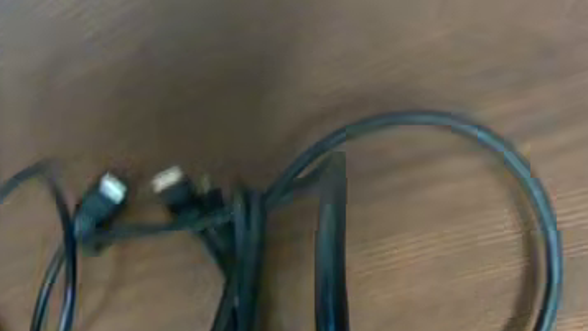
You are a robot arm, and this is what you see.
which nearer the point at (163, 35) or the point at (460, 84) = point at (460, 84)
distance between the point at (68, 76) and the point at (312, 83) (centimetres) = 19.2
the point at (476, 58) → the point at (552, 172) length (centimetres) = 5.9
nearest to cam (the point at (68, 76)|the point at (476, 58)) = point at (476, 58)
